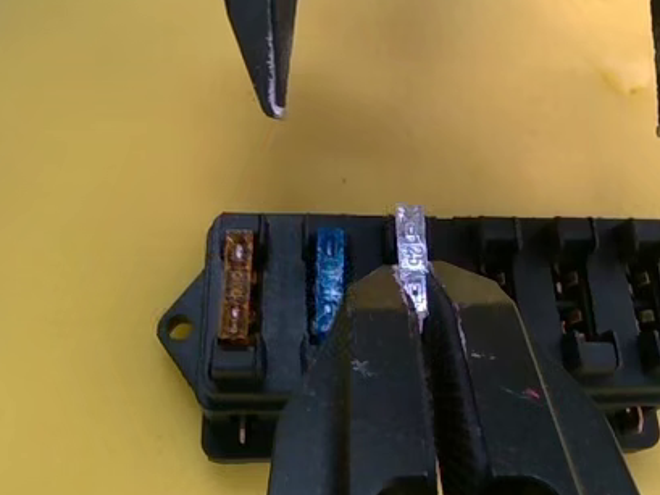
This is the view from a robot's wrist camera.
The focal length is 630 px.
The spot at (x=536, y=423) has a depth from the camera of 6.3 centimeters.
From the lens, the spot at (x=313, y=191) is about 14.9 centimeters away.
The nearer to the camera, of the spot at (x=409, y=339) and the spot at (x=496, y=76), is the spot at (x=409, y=339).
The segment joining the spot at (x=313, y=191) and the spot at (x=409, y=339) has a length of 8.2 centimeters.
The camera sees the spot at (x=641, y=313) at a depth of 12.4 centimeters.
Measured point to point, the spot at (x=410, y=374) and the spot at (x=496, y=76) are 12.0 centimeters apart.
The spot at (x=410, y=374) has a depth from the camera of 6.7 centimeters.
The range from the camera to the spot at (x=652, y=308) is 12.4 centimeters.
